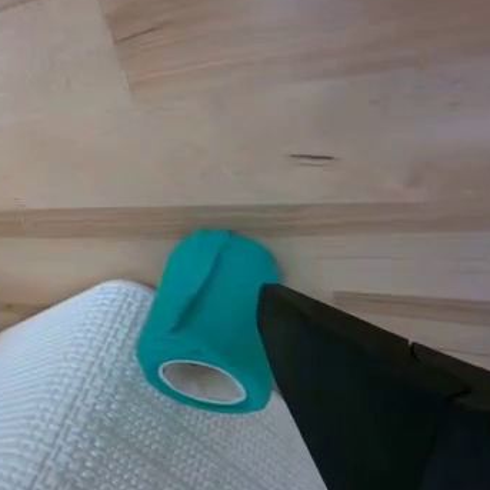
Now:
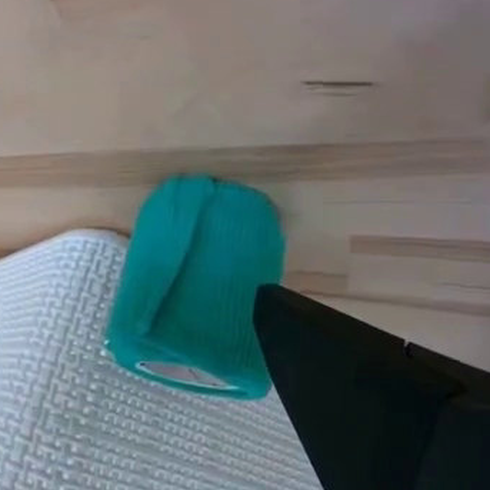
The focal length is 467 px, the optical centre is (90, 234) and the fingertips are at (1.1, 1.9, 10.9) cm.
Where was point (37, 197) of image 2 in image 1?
[85, 248]
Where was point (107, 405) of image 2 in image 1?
[128, 415]
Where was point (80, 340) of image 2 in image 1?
[111, 358]
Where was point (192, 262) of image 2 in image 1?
[211, 286]
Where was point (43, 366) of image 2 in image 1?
[78, 374]
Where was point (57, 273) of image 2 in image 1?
[94, 309]
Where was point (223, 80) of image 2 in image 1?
[237, 151]
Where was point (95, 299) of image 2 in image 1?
[125, 329]
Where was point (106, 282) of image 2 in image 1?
[135, 318]
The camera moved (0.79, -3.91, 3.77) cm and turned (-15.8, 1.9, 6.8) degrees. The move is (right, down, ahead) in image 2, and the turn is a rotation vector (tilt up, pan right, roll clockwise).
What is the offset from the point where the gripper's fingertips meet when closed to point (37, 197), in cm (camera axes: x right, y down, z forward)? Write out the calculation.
Match in image 1: (85, 248)
Lens distortion: small
With the camera's turn undone = (85, 248) rotated by (15.8, -1.9, -6.8) degrees = (63, 119)
Disparity in y = 119 - 197 = -78 px
Pixels from centre = 119 - 234 = -115 px
Depth = (focal length · move down - pixels from centre · move ahead) / disparity = (467 · (-3.91) - (-115) · 3.77) / (-78) = (-1825.97 - (-433.55)) / (-78) = -1392.42 / (-78) = 17.9 cm
Right of the camera = (x - centre x) · depth / focal length = (37 - 90) · 17.9 / 467 = -2.0 cm
Down from the camera = (y - centre y) · depth / focal length = (197 - 234) · 17.9 / 467 = -1.4 cm
Offset = (right, down, depth) - fingertips = (-2.0, -1.4, 17.9) - (1.1, 1.9, 10.9) = (-3.1, -3.3, 7.0) cm
If I closed now, would that point be between the fingertips? no
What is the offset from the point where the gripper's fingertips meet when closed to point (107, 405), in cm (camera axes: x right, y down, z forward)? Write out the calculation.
Match in image 1: (128, 415)
Lens distortion: small
With the camera's turn undone = (128, 415) rotated by (15.8, -1.9, -6.8) degrees = (123, 274)
Disparity in y = 274 - 405 = -131 px
Pixels from centre = 274 - 234 = 40 px
Depth = (focal length · move down - pixels from centre · move ahead) / disparity = (467 · (-3.91) - 40 · 3.77) / (-131) = (-1825.97 - 150.8) / (-131) = -1976.77 / (-131) = 15.1 cm
Right of the camera = (x - centre x) · depth / focal length = (107 - 90) · 15.1 / 467 = 0.5 cm
Down from the camera = (y - centre y) · depth / focal length = (405 - 234) · 15.1 / 467 = 5.5 cm
Offset = (right, down, depth) - fingertips = (0.5, 5.5, 15.1) - (1.1, 1.9, 10.9) = (-0.6, 3.6, 4.2) cm
If I closed now, would that point be between the fingertips? no
